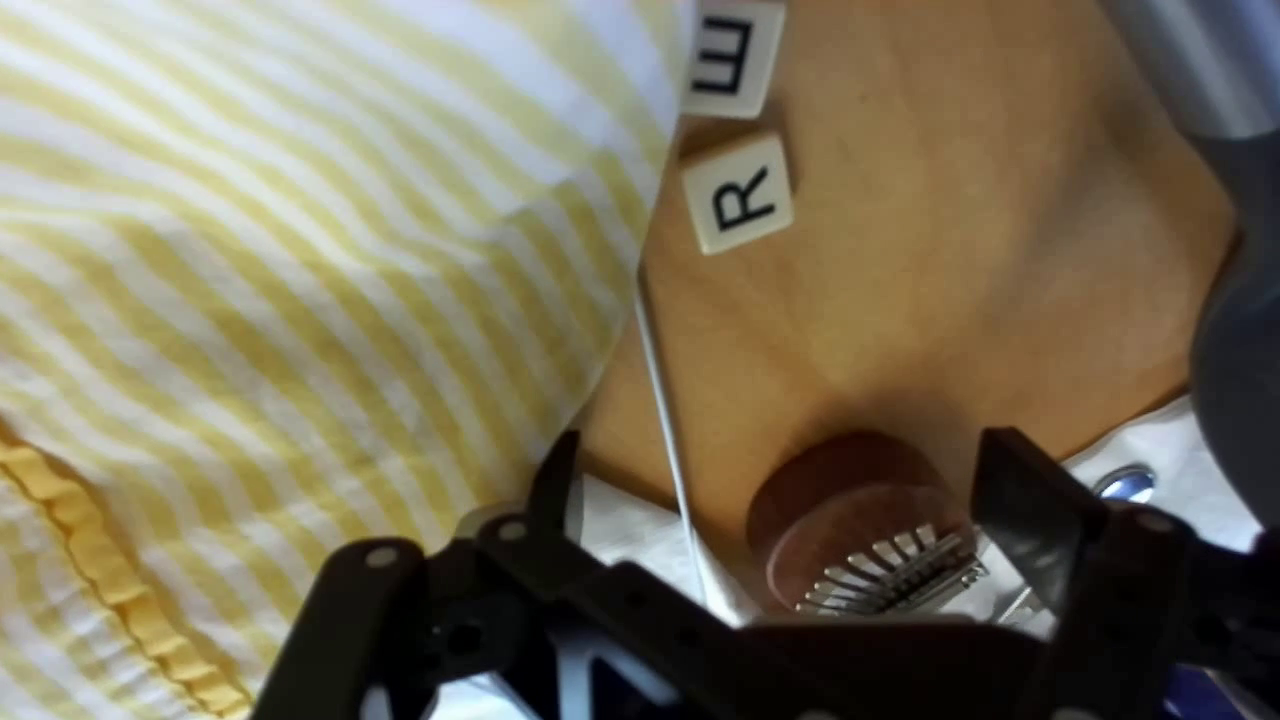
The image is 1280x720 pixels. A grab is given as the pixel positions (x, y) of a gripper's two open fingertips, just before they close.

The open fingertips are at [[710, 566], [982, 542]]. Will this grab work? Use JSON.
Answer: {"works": true}

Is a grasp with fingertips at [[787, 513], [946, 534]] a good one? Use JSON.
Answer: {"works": false, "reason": "too_narrow"}

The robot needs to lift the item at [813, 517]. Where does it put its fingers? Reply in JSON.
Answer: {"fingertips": [[731, 517], [988, 532]]}

